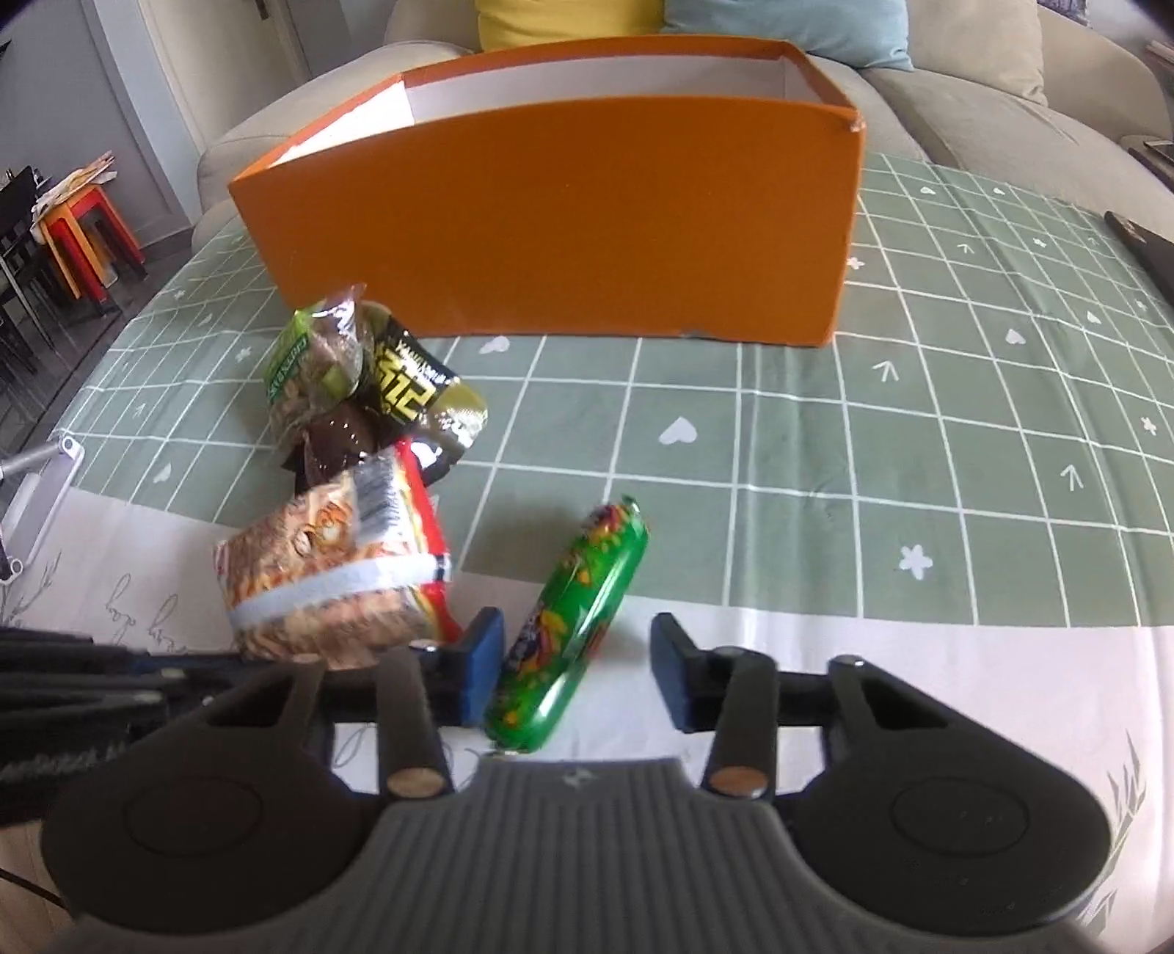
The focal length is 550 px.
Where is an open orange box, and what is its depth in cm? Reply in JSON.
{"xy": [573, 221], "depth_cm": 20.6}
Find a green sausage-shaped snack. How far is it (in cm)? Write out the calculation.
Pixel: (573, 624)
Endpoints: (535, 607), (600, 641)
Span in the image = √((600 - 535)² + (641 - 607)²) = 73 px
Actual span ≈ 1.9 cm
Distance = focal length · actual span / span in the image = 550 · 1.9 / 73 = 14.3 cm
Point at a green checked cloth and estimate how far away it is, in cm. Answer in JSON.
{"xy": [881, 441], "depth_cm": 20.1}
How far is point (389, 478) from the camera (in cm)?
16.0
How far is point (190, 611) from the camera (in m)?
0.201
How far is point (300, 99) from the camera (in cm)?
63.1
